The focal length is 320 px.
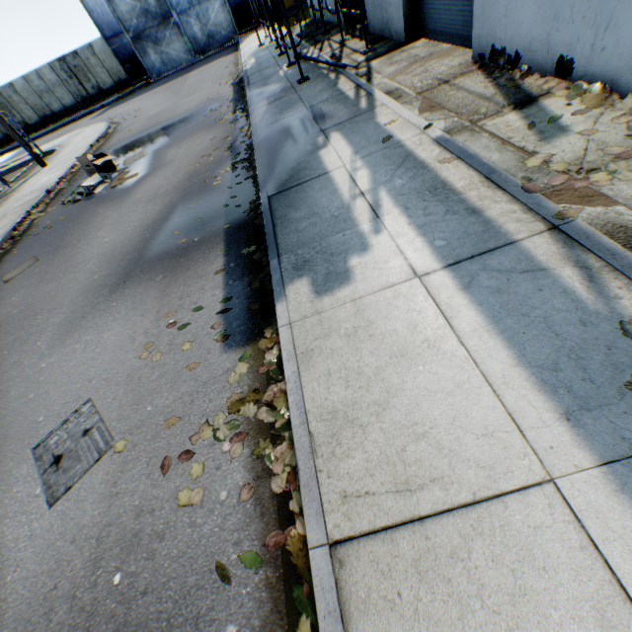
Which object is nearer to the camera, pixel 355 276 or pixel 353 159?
pixel 355 276

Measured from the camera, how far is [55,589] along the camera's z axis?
2443mm

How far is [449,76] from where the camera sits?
6.16 meters

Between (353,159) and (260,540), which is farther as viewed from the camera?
(353,159)

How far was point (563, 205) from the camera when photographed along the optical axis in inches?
121

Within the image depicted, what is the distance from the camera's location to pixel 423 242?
337cm

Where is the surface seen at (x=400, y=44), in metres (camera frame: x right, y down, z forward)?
(2.35, -7.55, 8.80)

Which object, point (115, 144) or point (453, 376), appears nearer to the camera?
point (453, 376)

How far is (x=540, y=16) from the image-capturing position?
453 cm

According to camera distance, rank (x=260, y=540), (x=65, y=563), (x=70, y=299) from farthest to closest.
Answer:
(x=70, y=299) > (x=65, y=563) > (x=260, y=540)

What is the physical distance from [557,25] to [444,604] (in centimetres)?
666

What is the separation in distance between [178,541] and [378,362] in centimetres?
205

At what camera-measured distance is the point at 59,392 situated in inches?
156

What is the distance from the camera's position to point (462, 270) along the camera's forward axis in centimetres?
296

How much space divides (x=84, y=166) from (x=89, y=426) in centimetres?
1013

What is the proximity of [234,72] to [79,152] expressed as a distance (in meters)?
8.49

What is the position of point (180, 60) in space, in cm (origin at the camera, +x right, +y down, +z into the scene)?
(-1128, -2121, 2625)

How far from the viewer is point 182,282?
4734 millimetres

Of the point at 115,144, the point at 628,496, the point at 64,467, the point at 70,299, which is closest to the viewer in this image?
the point at 628,496

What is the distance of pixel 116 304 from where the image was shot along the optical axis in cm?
493

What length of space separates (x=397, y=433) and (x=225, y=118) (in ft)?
38.4

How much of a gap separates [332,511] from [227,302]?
280cm

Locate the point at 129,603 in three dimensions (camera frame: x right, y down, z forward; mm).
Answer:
(-1308, 2023, 2221)
